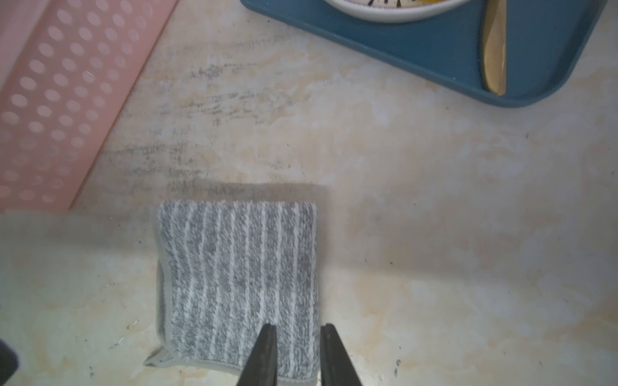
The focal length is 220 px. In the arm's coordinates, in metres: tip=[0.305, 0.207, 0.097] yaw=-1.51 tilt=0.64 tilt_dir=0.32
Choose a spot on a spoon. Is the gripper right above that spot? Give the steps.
Spoon: pixel (493, 50)
Spot straight below the gripper: (326, 283)
Offset right in the image: about 0.134 m
Offset up in the image: about 0.174 m
Image right, in the arm's axes = (cos(yaw), sin(yaw)) = (cos(-1.51), sin(-1.51)) = (0.061, -0.998)
Image up, in the arm's axes = (-sin(yaw), cos(yaw)) = (0.998, 0.061)
Move = offset right * image right + offset up * image up = 0.134 * (0.061, -0.998) + 0.174 * (0.998, 0.061) = (0.182, -0.123) m
Target = tip + move = (0.305, 0.207) + (0.182, -0.123) = (0.487, 0.084) m
Length of the move = sqrt(0.182^2 + (-0.123)^2) = 0.220 m
Lined up (within 0.02 m)? 0.220 >= 0.02, so no
